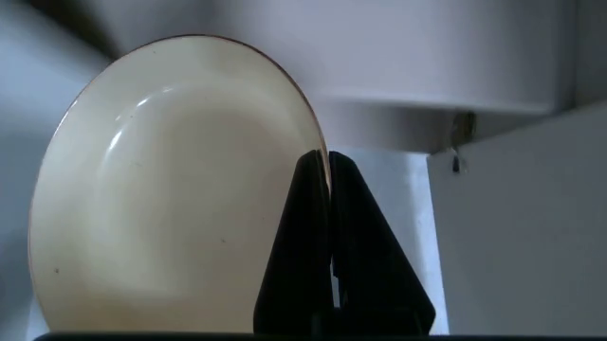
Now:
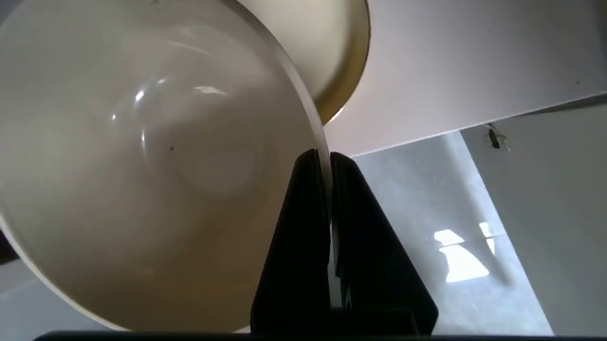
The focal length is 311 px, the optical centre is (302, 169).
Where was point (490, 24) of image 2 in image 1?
[492, 38]
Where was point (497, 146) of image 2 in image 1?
[457, 170]
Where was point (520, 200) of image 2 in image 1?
[461, 220]
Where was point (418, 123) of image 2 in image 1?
[424, 88]
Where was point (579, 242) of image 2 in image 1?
[500, 248]
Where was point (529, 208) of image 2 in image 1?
[467, 226]
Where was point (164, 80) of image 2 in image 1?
out of view
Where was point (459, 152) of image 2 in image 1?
[417, 187]
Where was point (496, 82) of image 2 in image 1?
[485, 79]
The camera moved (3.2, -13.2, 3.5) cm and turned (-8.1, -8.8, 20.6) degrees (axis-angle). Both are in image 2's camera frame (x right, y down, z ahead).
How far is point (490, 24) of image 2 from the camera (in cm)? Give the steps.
Same point in image 1: (492, 38)
Lens distortion: small
Corrected for the turn = (492, 38) rotated by (8.1, 8.8, -20.6) degrees = (504, -118)
Shift in y = -118 - 24 = -142 px
Pixels from centre = -118 - 169 = -287 px
Depth = (focal length * move down - pixels from centre * move ahead) / shift = (311 * (-13.2) - (-287) * 3.5) / (-142) = (-4105.2 - (-1004.5)) / (-142) = -3100.7 / (-142) = 21.8 cm
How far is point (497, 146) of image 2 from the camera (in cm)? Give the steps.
Same point in image 1: (457, 170)
Lens distortion: small
Corrected for the turn = (457, 170) rotated by (8.1, 8.8, -20.6) degrees = (506, 54)
Shift in y = 54 - 146 = -92 px
Pixels from centre = 54 - 169 = -115 px
Depth = (focal length * move down - pixels from centre * move ahead) / shift = (311 * (-13.2) - (-115) * 3.5) / (-92) = (-4105.2 - (-402.5)) / (-92) = -3702.7 / (-92) = 40.2 cm
